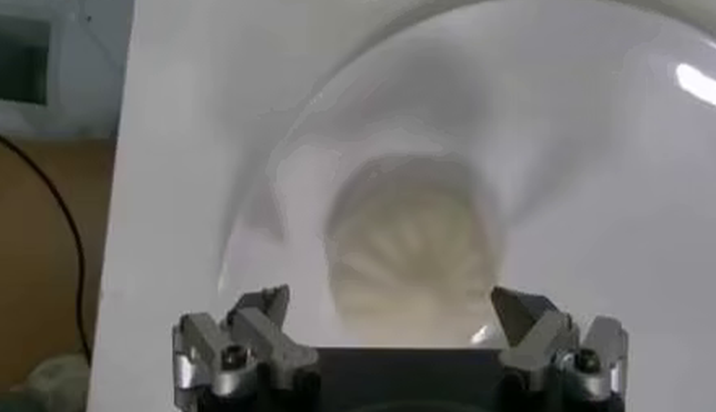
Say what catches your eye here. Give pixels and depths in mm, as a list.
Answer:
- pleated baozi (410, 253): 223 mm

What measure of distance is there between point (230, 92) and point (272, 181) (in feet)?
0.193

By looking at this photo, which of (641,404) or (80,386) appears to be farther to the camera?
(80,386)

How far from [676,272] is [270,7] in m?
0.247

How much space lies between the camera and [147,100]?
27.0cm

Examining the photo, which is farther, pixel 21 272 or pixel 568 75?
pixel 21 272

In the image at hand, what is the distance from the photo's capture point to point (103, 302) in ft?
0.904

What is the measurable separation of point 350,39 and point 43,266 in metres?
1.013

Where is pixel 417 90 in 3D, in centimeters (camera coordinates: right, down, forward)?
(2.8, -5.4, 24.7)

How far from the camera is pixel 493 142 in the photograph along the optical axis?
0.854 ft

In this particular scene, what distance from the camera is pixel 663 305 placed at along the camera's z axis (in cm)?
27.2

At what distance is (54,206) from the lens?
1.039m

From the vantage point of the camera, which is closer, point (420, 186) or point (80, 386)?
point (420, 186)

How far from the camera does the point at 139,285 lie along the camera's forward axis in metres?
0.275

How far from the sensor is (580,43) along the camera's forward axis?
244 millimetres

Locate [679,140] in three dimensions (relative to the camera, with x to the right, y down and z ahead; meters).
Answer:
(0.160, -0.032, 0.259)

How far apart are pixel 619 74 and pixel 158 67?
22.8 cm

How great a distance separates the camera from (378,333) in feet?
0.765
